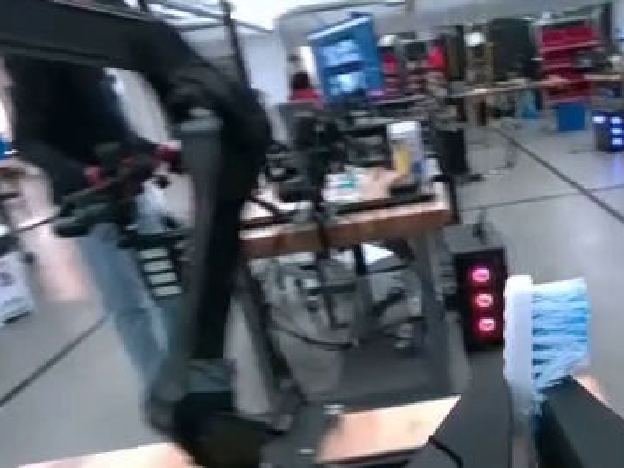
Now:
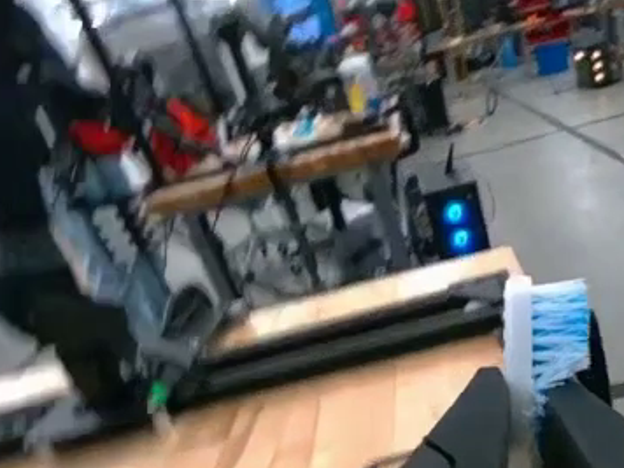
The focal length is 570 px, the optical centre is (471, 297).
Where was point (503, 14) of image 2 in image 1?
[529, 70]
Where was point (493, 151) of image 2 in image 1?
[512, 205]
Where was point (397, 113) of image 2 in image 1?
[440, 181]
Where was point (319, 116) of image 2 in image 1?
[362, 172]
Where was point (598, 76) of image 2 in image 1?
[616, 141]
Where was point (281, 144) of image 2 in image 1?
[329, 202]
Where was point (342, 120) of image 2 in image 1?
[387, 180]
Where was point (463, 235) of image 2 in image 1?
[488, 297]
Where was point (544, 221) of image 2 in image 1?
hidden
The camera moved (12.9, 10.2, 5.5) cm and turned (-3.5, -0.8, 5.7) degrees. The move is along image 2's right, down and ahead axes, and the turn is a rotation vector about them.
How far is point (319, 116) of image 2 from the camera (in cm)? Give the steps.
Same point in image 1: (362, 172)
Lens distortion: small
With the camera's turn undone = (362, 172) rotated by (3.5, 0.8, -5.7) degrees = (355, 147)
Disparity in x = 355 − 319 = 36 px
Pixels from centre = 355 − 471 = -116 px
Depth = (focal length × move right − pixels from centre × move ahead) ÷ disparity = (570 × 12.9 − (-116) × 5.5) ÷ 36 = (7353 − (-638)) ÷ 36 = 7991 ÷ 36 = 222.0 cm
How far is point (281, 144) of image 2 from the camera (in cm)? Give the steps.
Same point in image 1: (329, 202)
Lens distortion: small
With the camera's turn undone = (329, 202) rotated by (3.5, 0.8, -5.7) degrees = (325, 181)
Disparity in x = 325 − 281 = 44 px
Pixels from centre = 325 − 471 = -146 px
Depth = (focal length × move right − pixels from centre × move ahead) ÷ disparity = (570 × 12.9 − (-146) × 5.5) ÷ 44 = (7353 − (-803)) ÷ 44 = 8156 ÷ 44 = 185.4 cm
